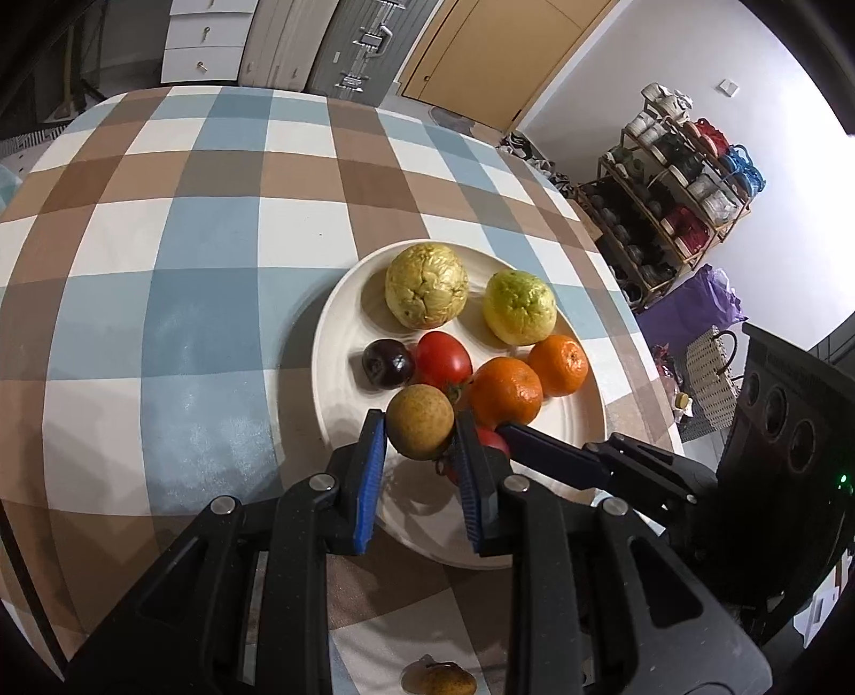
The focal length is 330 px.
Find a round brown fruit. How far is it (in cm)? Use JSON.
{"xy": [421, 423], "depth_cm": 10.6}
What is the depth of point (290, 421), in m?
0.136
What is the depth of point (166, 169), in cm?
16.1
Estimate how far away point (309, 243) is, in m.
0.189
